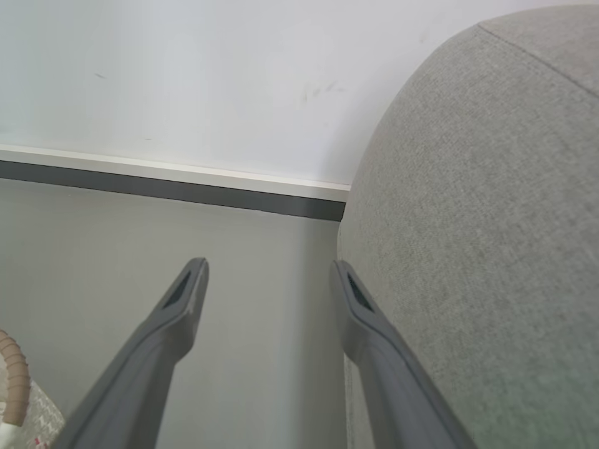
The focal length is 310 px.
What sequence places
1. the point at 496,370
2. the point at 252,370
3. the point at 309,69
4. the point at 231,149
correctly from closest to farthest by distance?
the point at 496,370 → the point at 252,370 → the point at 309,69 → the point at 231,149

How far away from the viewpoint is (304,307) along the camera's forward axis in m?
0.395

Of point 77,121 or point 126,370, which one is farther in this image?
point 77,121

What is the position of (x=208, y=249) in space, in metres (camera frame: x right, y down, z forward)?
(-0.135, 0.037, 0.434)

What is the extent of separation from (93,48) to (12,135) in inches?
8.94

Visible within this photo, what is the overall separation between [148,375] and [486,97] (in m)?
0.179

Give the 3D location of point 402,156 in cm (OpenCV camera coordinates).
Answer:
(6.4, -4.2, 19.9)

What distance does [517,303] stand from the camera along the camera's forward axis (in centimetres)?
9.7

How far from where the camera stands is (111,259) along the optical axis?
1.287 ft

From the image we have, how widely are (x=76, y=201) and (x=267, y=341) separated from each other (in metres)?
0.381

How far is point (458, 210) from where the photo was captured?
0.447ft

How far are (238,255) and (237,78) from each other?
234mm

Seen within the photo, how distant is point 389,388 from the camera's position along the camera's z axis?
0.206ft

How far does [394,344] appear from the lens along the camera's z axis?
7.4 centimetres

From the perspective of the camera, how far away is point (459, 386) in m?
0.105

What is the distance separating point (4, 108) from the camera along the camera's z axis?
1.335 feet

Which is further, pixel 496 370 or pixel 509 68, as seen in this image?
pixel 509 68

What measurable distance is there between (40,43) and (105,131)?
0.408ft

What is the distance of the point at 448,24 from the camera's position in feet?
1.122

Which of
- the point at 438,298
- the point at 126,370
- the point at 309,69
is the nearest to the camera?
the point at 126,370

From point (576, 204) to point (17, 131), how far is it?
636 mm

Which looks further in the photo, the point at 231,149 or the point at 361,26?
the point at 231,149

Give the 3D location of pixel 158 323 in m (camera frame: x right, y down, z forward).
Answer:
(-0.036, 0.025, 0.073)
